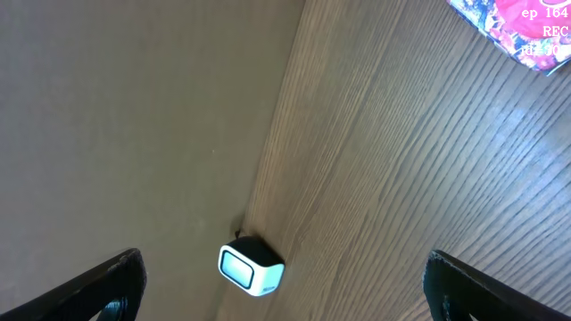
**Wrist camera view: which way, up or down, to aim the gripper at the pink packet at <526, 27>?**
Up.

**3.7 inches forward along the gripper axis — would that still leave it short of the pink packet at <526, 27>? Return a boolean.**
True

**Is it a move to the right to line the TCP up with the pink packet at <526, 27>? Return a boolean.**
True

